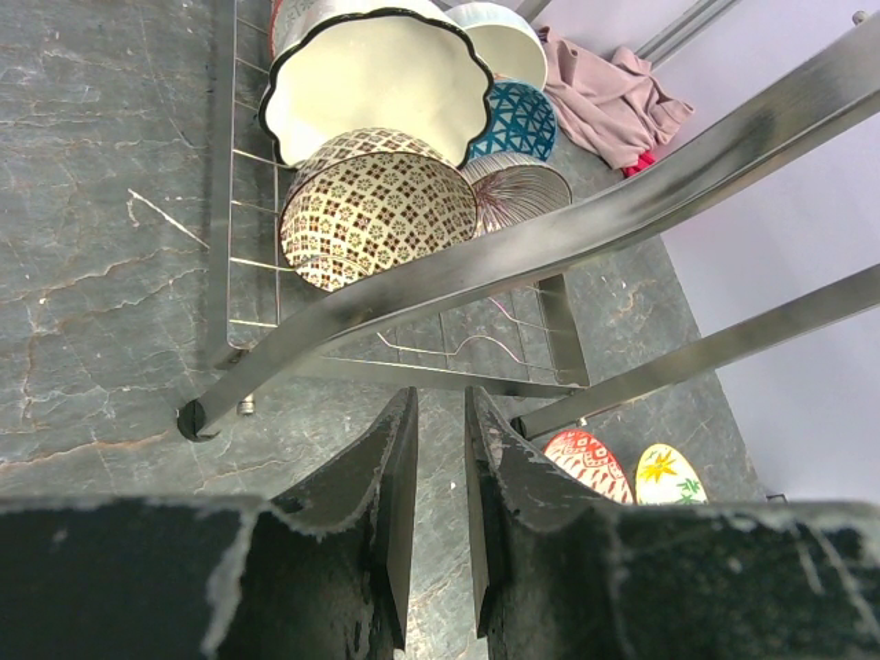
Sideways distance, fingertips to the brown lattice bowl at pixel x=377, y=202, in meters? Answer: From here, 0.037 metres left.
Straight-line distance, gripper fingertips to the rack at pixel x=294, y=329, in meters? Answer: Distance is 0.087 metres.
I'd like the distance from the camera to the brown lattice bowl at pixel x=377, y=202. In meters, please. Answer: Roughly 0.311 metres.
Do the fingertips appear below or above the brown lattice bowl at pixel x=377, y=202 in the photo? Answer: In the photo, the fingertips are below the brown lattice bowl at pixel x=377, y=202.
